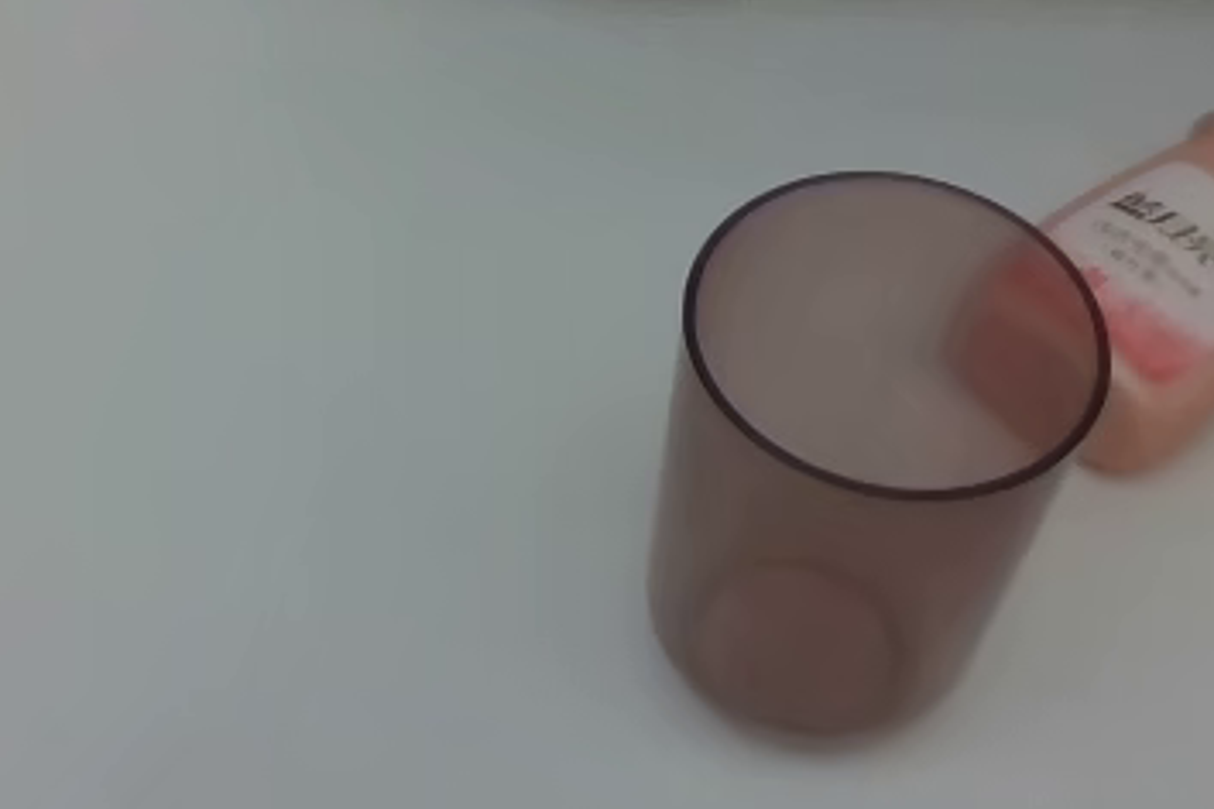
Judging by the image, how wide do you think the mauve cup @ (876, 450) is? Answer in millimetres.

63 mm

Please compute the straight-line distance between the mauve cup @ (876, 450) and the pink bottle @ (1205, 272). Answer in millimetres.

91 mm

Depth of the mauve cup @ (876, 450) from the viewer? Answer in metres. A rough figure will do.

0.38 m

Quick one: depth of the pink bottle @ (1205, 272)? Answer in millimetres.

422 mm

